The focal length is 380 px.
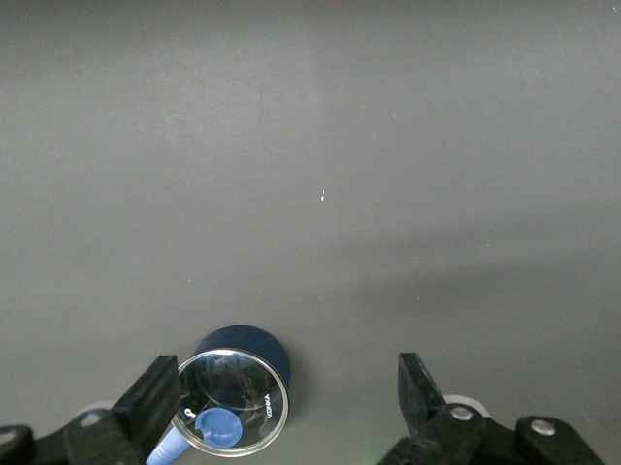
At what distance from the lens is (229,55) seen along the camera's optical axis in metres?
0.500

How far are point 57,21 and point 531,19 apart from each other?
2.036 ft

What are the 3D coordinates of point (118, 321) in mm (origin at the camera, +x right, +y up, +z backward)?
(-306, -133, -587)

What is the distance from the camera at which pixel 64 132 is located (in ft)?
1.726

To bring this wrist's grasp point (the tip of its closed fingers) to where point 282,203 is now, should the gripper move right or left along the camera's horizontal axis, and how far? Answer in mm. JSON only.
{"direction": "left", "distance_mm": 34}

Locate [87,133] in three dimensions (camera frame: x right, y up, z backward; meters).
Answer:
(-0.318, 0.146, -0.526)

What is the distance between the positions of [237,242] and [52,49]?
358 millimetres

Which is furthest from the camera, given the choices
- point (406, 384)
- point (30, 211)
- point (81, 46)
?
point (30, 211)

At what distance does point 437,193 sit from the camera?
53.3 cm

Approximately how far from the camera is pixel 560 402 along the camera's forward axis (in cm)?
60.1

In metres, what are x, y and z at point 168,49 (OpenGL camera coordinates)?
(-0.194, 0.250, -0.500)

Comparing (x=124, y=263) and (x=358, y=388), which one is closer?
(x=124, y=263)

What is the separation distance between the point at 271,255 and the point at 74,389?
16.00 inches

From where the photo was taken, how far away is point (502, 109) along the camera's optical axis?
50.7cm

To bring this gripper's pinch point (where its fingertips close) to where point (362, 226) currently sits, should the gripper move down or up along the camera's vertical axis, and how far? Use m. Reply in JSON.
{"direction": "up", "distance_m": 0.077}

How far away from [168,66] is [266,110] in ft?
0.472

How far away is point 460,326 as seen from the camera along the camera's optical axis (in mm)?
577

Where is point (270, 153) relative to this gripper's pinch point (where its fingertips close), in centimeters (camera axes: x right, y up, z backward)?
(-5.0, 17.9, -36.2)

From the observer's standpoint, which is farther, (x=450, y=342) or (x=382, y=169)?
(x=450, y=342)

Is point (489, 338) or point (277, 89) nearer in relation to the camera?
point (277, 89)

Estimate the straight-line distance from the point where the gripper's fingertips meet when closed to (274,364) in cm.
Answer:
38.3

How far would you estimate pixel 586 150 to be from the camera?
0.516m

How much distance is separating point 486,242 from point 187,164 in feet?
1.463

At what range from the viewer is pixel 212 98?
1.679ft

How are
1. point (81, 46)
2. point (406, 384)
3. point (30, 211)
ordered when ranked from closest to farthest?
point (406, 384), point (81, 46), point (30, 211)

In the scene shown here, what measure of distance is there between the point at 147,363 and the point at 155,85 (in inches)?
16.74

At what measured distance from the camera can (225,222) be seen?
0.549m
